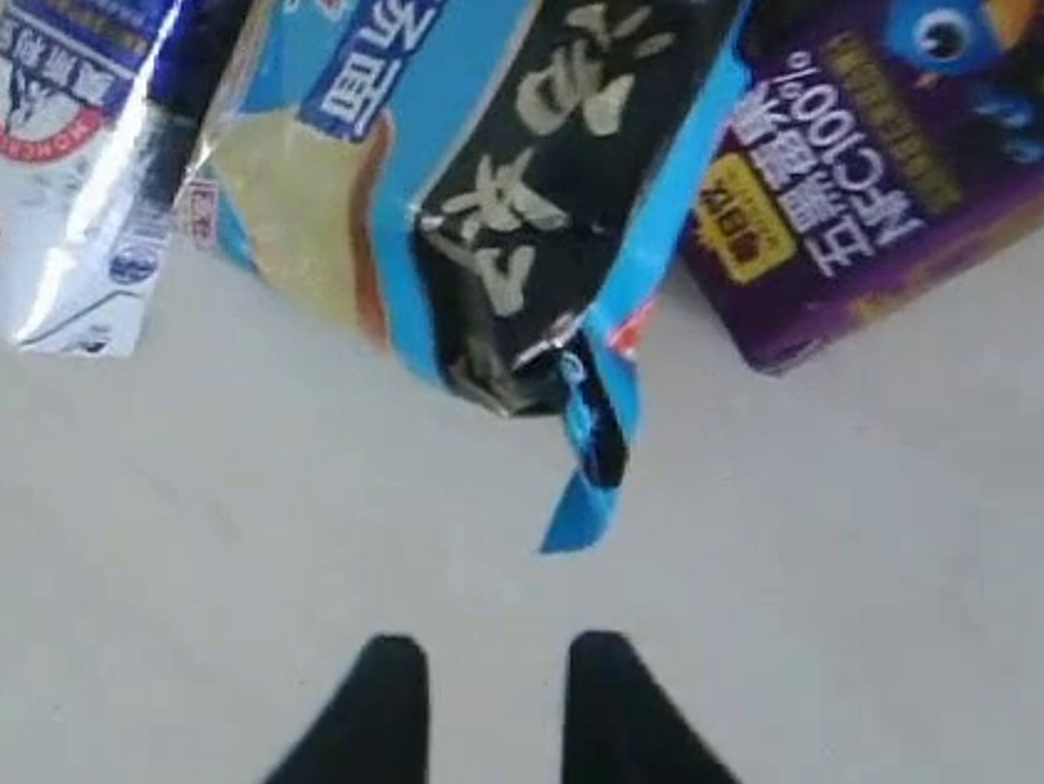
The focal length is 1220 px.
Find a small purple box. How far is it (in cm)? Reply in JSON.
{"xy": [1003, 68], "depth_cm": 20.4}
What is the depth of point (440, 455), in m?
0.275
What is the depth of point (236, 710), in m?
0.291
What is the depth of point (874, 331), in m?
0.238
